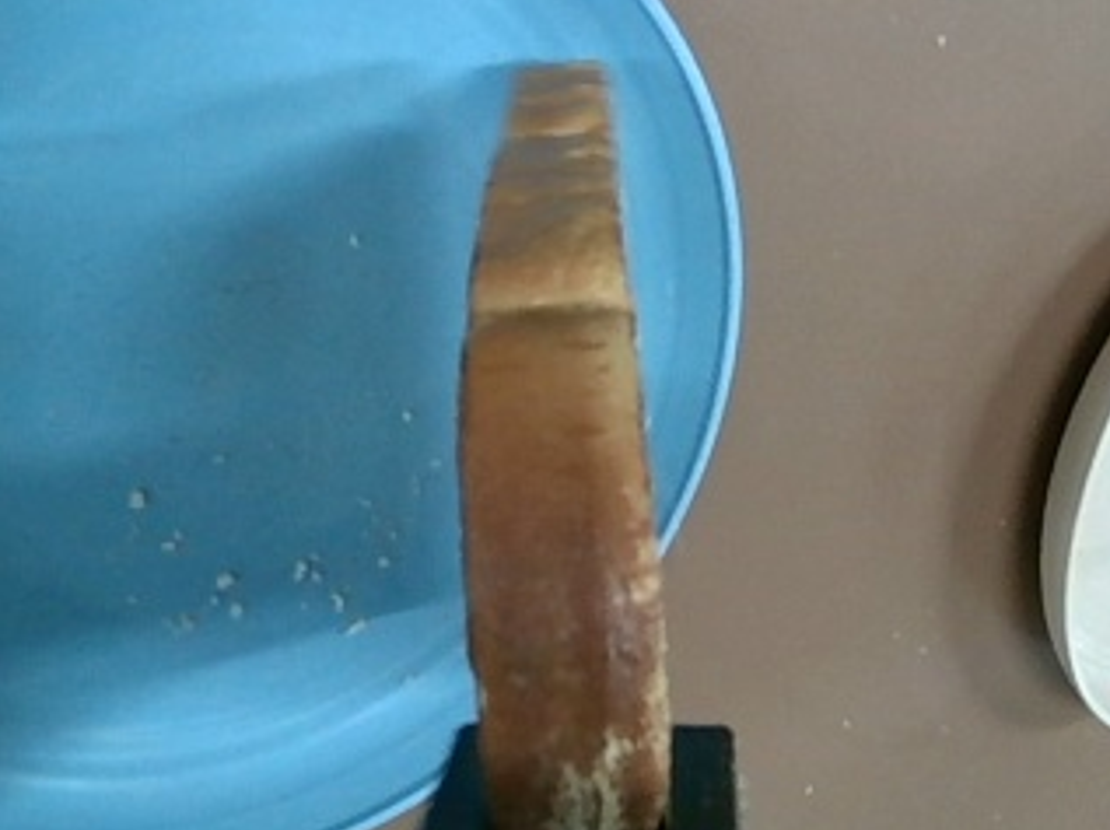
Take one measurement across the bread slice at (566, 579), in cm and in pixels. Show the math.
Real span ≈ 1.7 cm
Edges: (467, 585), (655, 574)
Span in pixels = √((655 − 467)² + (585 − 574)²) = 188 px
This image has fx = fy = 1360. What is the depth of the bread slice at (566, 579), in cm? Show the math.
Depth = focal length × real span / span in pixels = 1360 × 1.7 / 188 = 12.3 cm
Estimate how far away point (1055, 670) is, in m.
0.474
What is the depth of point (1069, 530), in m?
0.410
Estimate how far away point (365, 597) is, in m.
0.288
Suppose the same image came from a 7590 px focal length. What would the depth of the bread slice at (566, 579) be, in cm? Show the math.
Depth = focal length × real span / span in pixels = 7590 × 1.7 / 188 = 68.6 cm
